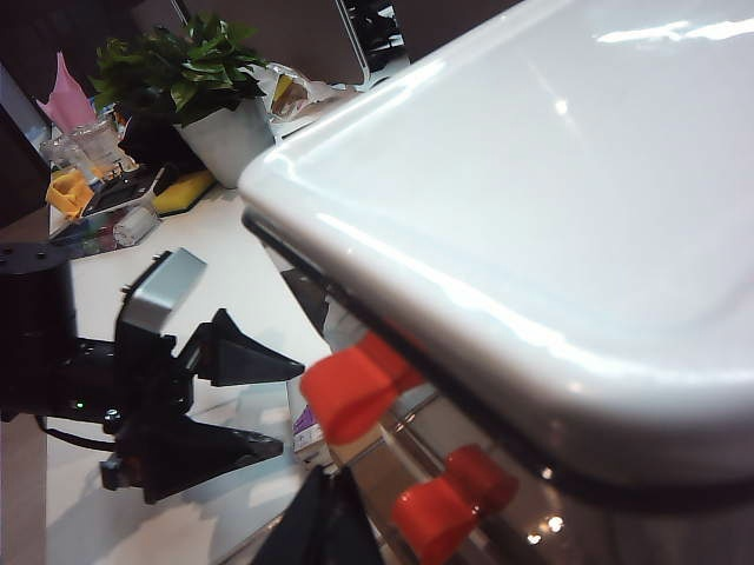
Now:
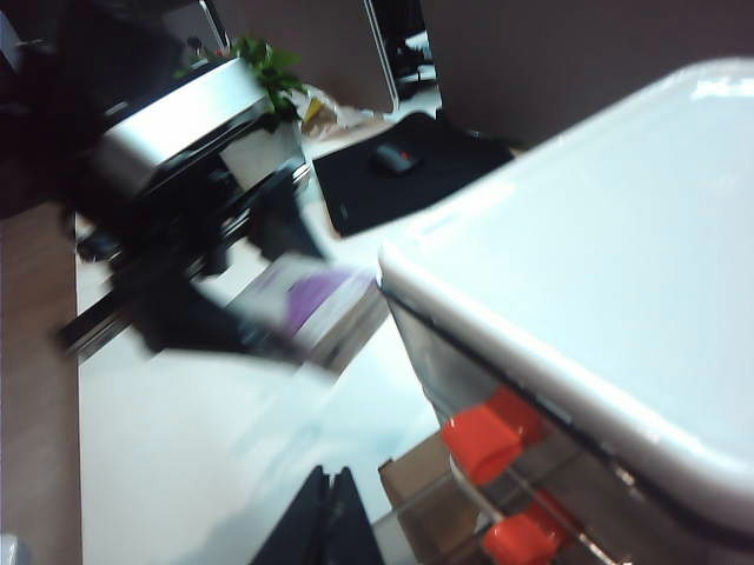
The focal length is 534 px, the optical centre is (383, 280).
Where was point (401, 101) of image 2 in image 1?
[372, 72]
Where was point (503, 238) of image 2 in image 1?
[378, 140]
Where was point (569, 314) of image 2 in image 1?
[427, 208]
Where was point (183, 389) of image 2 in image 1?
hidden
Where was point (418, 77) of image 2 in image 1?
[390, 46]
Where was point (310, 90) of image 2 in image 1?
[277, 67]
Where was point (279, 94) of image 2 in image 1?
[237, 69]
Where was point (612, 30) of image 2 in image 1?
out of view
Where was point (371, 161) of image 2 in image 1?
hidden
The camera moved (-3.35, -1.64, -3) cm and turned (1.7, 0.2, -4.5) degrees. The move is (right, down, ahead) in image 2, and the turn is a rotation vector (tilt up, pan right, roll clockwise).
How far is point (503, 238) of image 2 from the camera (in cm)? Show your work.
In image 1: (378, 140)
Lens distortion: small
Without the rotation = (378, 140) rotated by (-1.7, -0.2, 4.5) degrees = (386, 157)
Disparity in x = 386 - 503 = -117 px
Pixels from centre = 386 - 383 = 3 px
Depth = (focal length · move right - pixels from centre · move ahead) / disparity = (534 · (-3.35) - 3 · (-3)) / (-117) = (-1788.9 - (-9)) / (-117) = -1779.9 / (-117) = 15.2 cm
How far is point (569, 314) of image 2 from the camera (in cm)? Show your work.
In image 1: (427, 208)
Lens distortion: small
Without the rotation = (427, 208) rotated by (-1.7, -0.2, 4.5) degrees = (430, 228)
Disparity in x = 430 - 569 = -139 px
Pixels from centre = 430 - 383 = 47 px
Depth = (focal length · move right - pixels from centre · move ahead) / disparity = (534 · (-3.35) - 47 · (-3)) / (-139) = (-1788.9 - (-141)) / (-139) = -1647.9 / (-139) = 11.9 cm
